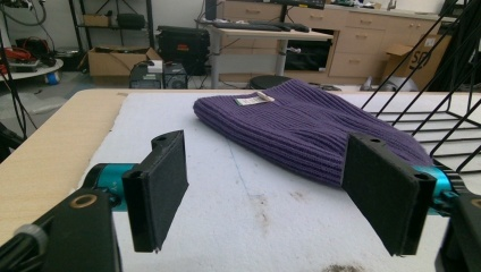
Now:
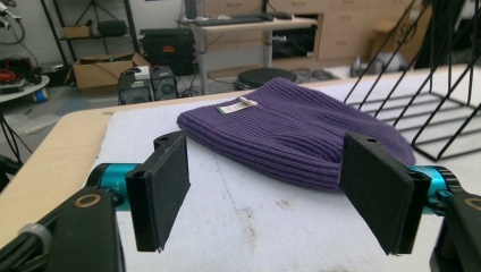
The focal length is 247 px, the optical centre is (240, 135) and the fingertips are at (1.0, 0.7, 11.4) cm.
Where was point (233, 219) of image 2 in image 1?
[245, 203]
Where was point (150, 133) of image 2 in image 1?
[164, 115]
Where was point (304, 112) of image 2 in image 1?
[321, 113]
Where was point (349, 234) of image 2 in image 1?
[364, 231]
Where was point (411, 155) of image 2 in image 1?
[430, 164]
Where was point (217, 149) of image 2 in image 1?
[232, 136]
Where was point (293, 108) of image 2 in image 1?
[310, 108]
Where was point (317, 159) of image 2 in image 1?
[335, 154]
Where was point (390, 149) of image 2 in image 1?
[409, 155]
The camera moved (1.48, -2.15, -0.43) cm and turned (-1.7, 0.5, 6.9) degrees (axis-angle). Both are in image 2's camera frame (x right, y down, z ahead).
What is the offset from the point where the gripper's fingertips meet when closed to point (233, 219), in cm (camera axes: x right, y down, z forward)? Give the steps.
Same point in image 1: (245, 203)
Lens distortion: small
With the camera's turn undone = (245, 203) rotated by (1.7, -0.5, -6.9) degrees = (250, 194)
Shift in y = 194 − 219 = -25 px
Pixels from centre = 194 − 135 = 59 px
Depth = (focal length × move down − pixels from centre × move ahead) ÷ shift = (247 × (-2.15) − 59 × (-0.43)) ÷ (-25) = (-531.05 − (-25.37)) ÷ (-25) = -505.68 ÷ (-25) = 20.2 cm
Right of the camera = (x − centre x) × depth ÷ focal length = (233 − 240) × 20.2 ÷ 247 = -0.6 cm
Down from the camera = (y − centre y) × depth ÷ focal length = (219 − 135) × 20.2 ÷ 247 = 6.9 cm
Offset = (right, down, depth) − fingertips = (-0.6, 6.9, 20.2) − (1.0, 0.7, 11.4) = (-1.6, 6.2, 8.8) cm
Between the fingers? no
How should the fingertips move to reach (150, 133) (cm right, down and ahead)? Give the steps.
Same point in image 1: (164, 115)
Lens distortion: small
With the camera's turn undone = (164, 115) rotated by (1.7, -0.5, -6.9) degrees = (159, 117)
Shift in y = 117 − 133 = -16 px
Pixels from centre = 117 − 135 = -18 px
Depth = (focal length × move down − pixels from centre × move ahead) ÷ shift = (247 × (-2.15) − (-18) × (-0.43)) ÷ (-16) = (-531.05 − 7.74) ÷ (-16) = -538.79 ÷ (-16) = 33.7 cm
Right of the camera ≈ -12.4 cm
Down from the camera ≈ -0.4 cm
Offset = (right, down, depth) − fingertips = (-12.4, -0.4, 33.7) − (1.0, 0.7, 11.4) = (-13.4, -1.1, 22.3) cm
Between the fingers? no
